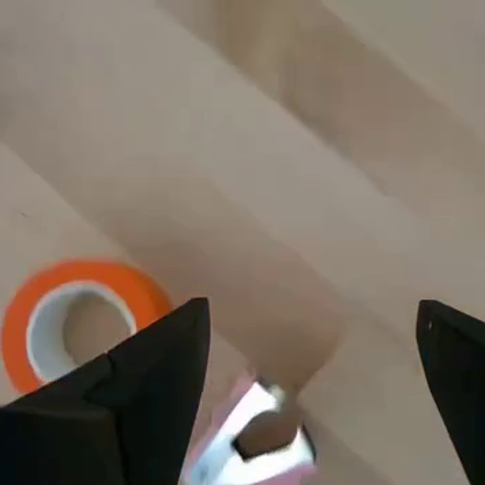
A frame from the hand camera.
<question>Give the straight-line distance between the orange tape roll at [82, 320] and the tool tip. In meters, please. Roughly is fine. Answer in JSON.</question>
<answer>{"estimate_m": 0.13}</answer>
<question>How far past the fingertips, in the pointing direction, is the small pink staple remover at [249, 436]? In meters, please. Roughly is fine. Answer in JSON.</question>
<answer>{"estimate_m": 0.04}</answer>
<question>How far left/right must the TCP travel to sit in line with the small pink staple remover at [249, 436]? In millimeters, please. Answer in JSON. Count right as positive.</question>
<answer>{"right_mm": -21}</answer>
